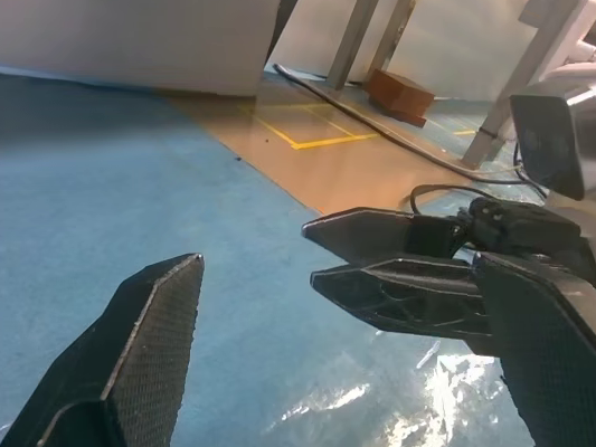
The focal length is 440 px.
How far back from the lens is pixel (x=95, y=329)? Answer: 2.8 inches
What's the front-to-back distance from pixel (x=155, y=292) to pixel (x=76, y=277), relative to the camera? Answer: 7.4 inches
Report the depth value at pixel (x=423, y=249). Answer: 8.0 inches
Which sits closer to the camera, pixel (x=123, y=149) or pixel (x=166, y=333), in this frame? Answer: Pixel (x=166, y=333)
Give me the direct distance from pixel (x=166, y=333) to pixel (x=155, y=292). Answer: 0.3 inches
What's the straight distance from pixel (x=123, y=149) over to pixel (x=423, y=249)? Answer: 13.2 inches
What depth does the camera see pixel (x=29, y=314) at? Answer: 9.2 inches
If I drew a straight line from pixel (x=76, y=277) to pixel (x=95, y=329), how long would it be? Answer: 8.8 inches
